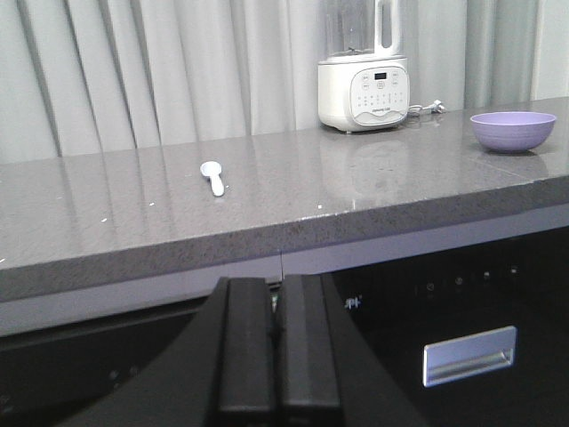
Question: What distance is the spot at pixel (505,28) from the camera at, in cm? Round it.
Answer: It's roughly 129 cm from the lens.

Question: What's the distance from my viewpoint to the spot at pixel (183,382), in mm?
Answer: That's 75 mm.

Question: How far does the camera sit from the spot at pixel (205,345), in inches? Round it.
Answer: Maybe 3 in.

